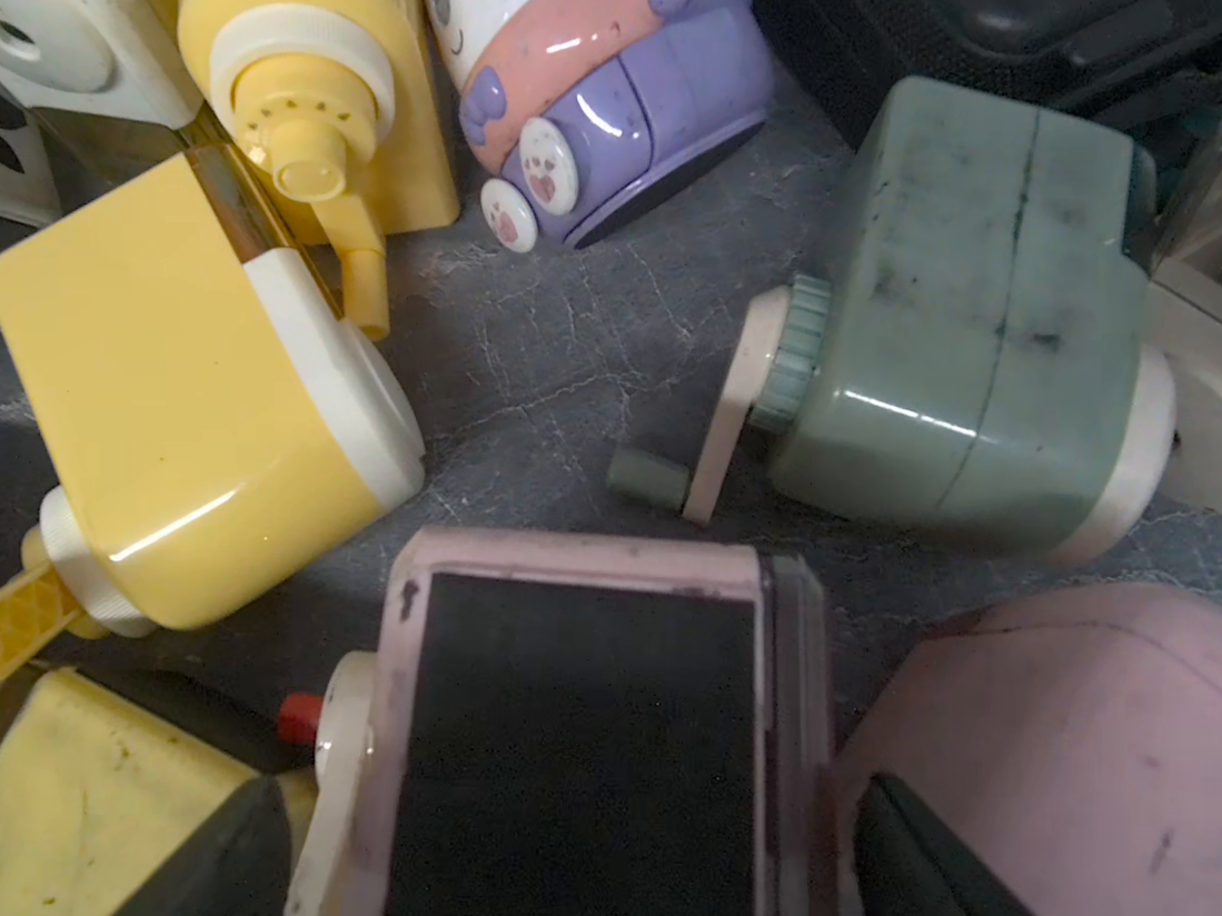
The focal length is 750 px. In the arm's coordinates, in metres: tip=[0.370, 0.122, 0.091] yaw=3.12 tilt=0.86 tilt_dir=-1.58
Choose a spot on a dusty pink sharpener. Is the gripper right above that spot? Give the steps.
Dusty pink sharpener: at (574, 779)
Going straight down, the gripper lands at: (583, 844)
Error right in the picture ≈ 0.000 m
Error up in the picture ≈ 0.007 m
Picture right, in the arm's axes = (cos(yaw), sin(yaw)) = (cos(3.12), sin(3.12)) = (-1.000, 0.022)
Picture up, in the arm's axes = (-sin(yaw), cos(yaw)) = (-0.022, -1.000)
Move = error right * picture right + error up * picture up = 0.000 * (-1.000, 0.022) + 0.007 * (-0.022, -1.000) = (0.000, -0.007) m
Target = tip + move = (0.370, 0.122) + (0.000, -0.007) = (0.370, 0.115) m
Distance to move = sqrt(0.000^2 + (-0.007)^2) = 0.007 m
Lined up (within 0.02 m)? 0.007 < 0.02, so yes
